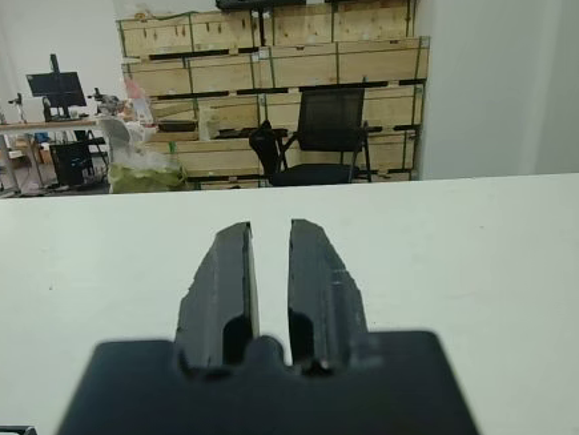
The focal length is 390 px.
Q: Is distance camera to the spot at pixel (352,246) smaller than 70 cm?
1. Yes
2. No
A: 1
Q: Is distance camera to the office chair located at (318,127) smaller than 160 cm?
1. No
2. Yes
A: 1
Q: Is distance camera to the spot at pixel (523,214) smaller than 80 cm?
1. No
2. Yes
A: 2
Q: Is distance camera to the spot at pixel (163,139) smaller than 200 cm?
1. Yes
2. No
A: 2
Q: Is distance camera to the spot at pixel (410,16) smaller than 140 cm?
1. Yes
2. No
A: 2
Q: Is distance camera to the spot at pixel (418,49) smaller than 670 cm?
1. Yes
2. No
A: 1
